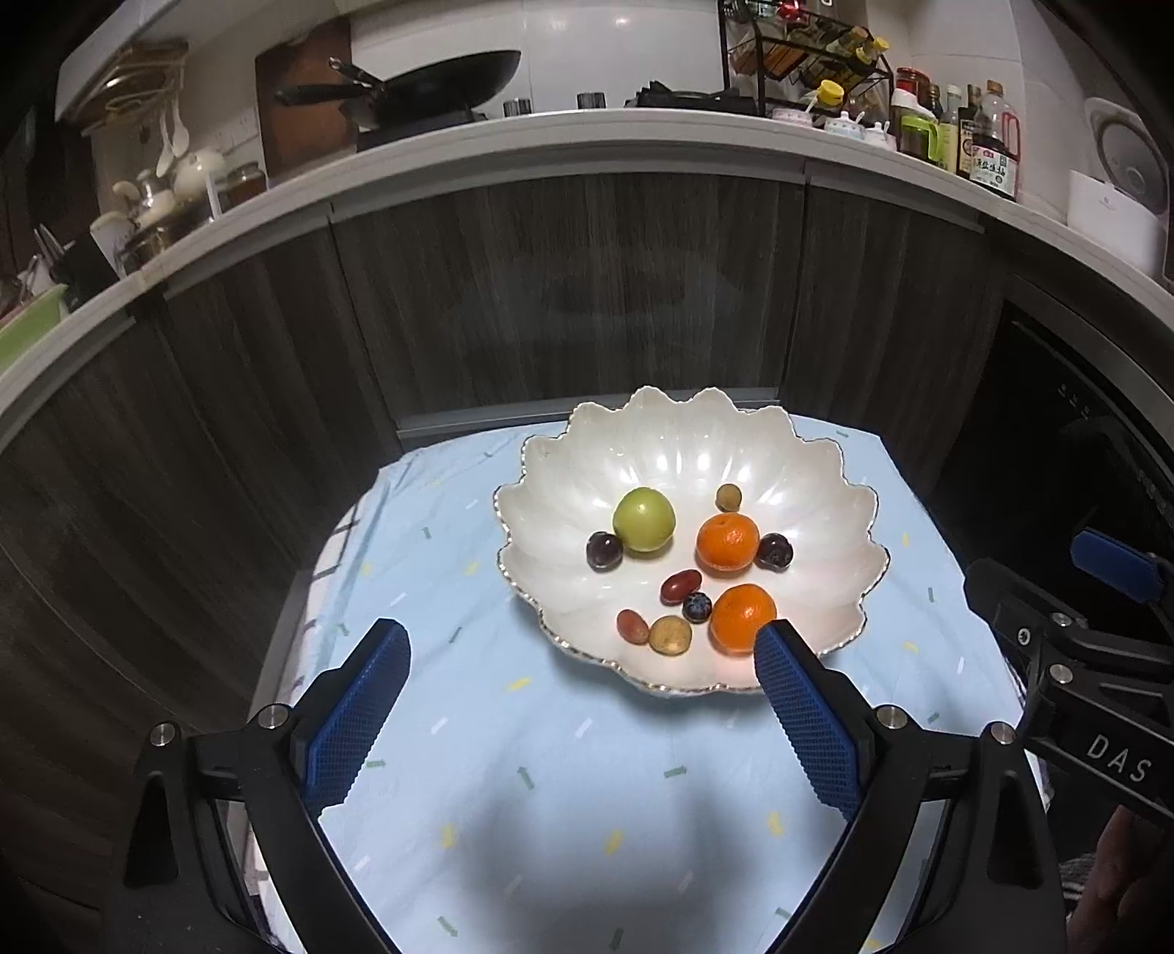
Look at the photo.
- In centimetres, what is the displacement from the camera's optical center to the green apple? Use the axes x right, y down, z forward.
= (4.7, 1.5, 32.9)
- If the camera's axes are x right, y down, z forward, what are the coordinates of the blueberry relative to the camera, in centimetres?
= (8.1, 7.5, 30.1)
